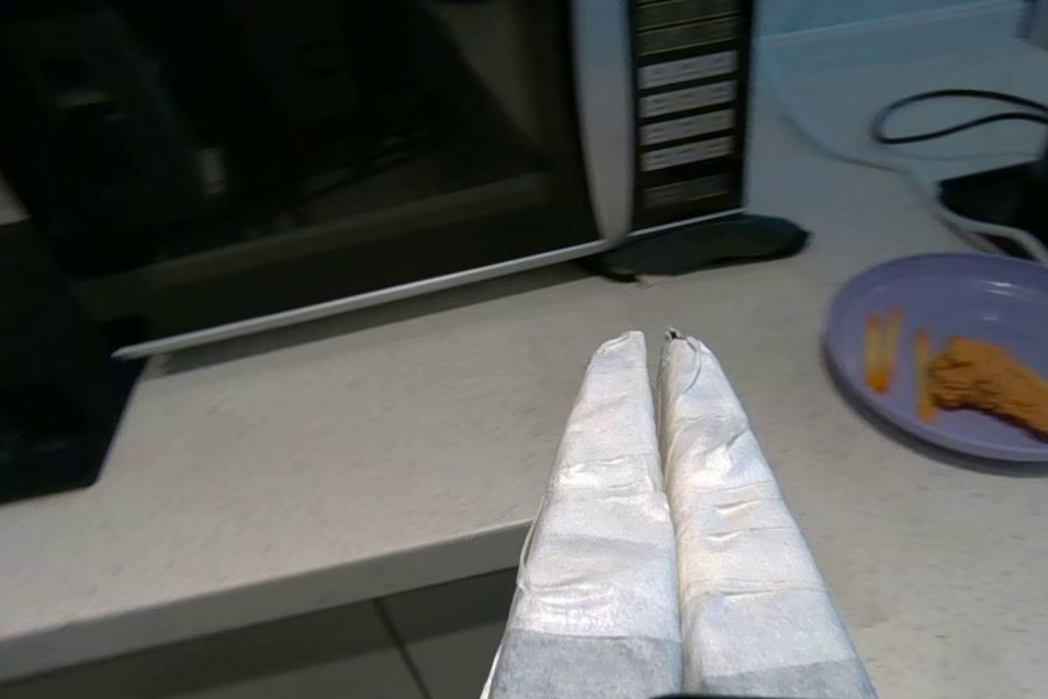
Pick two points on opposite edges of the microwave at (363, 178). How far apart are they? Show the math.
Actual span ~ 48.6 cm
Edges: (1, 178), (743, 178)
Span in the image = 743 - 1 = 742 px
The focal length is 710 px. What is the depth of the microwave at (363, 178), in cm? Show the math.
Distance from the camera = focal length * actual span / span in the image = 710 * 48.6 / 742 = 46.5 cm
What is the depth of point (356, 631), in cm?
40.5
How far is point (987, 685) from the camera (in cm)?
31.5
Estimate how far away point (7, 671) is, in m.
0.402
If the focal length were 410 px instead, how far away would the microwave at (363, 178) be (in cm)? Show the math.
Distance from the camera = focal length * actual span / span in the image = 410 * 48.6 / 742 = 26.9 cm
